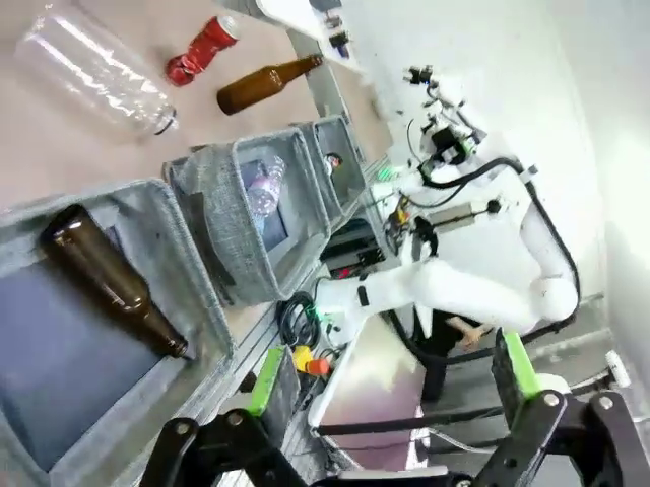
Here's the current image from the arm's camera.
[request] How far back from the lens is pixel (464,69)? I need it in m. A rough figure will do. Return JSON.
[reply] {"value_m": 2.70}
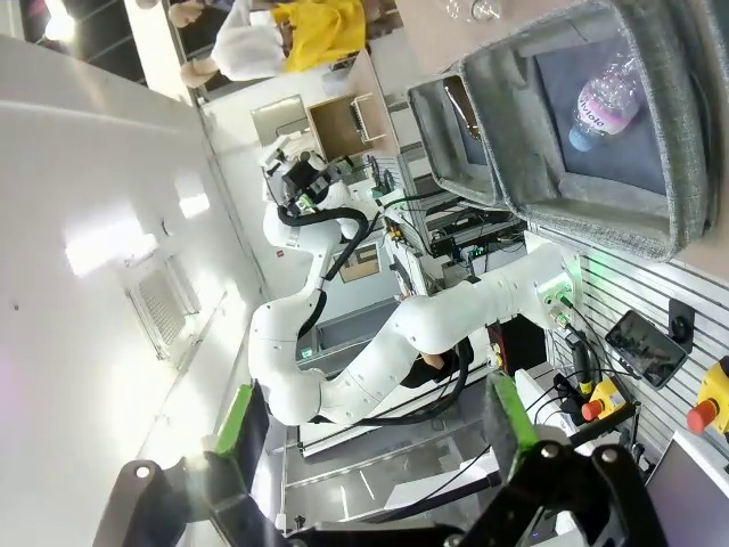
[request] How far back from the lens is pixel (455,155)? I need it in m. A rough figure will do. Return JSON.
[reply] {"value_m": 0.84}
